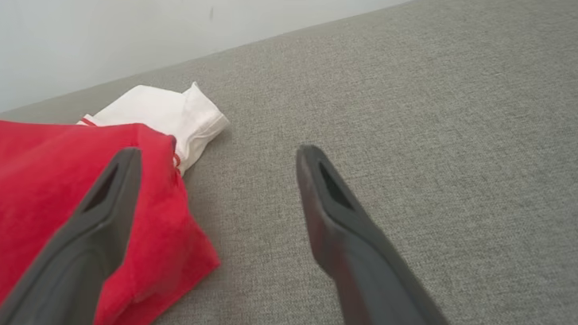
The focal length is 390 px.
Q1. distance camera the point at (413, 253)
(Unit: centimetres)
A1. approximately 18.0 centimetres

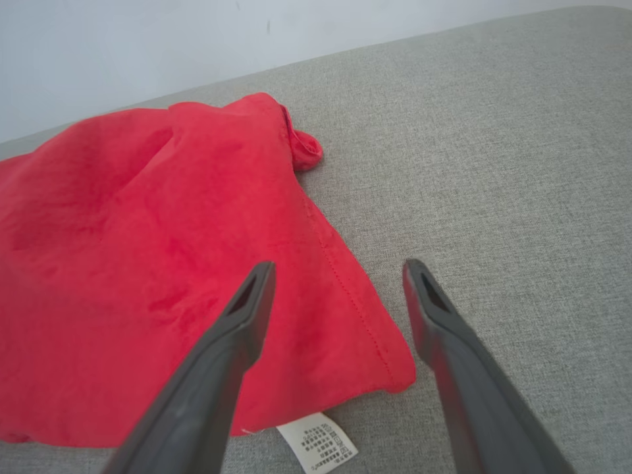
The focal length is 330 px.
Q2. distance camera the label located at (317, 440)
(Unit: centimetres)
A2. approximately 13.5 centimetres

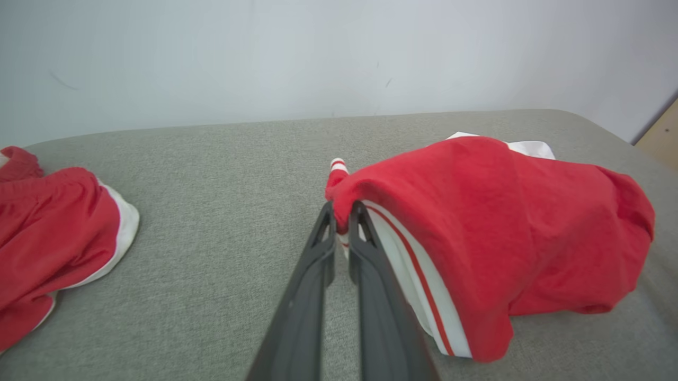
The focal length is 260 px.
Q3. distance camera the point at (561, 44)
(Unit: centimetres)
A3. approximately 61.2 centimetres

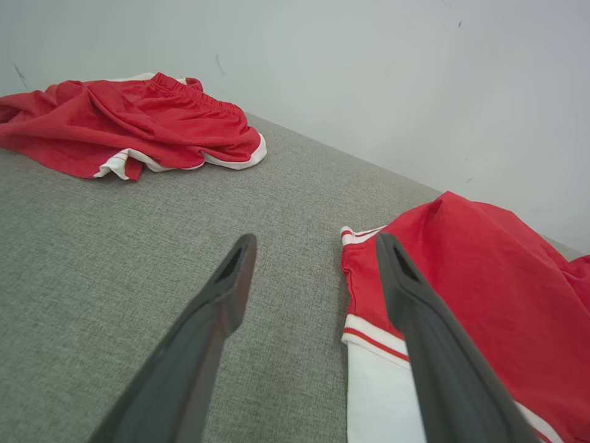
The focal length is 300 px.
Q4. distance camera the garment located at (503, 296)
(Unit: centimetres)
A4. approximately 20.9 centimetres

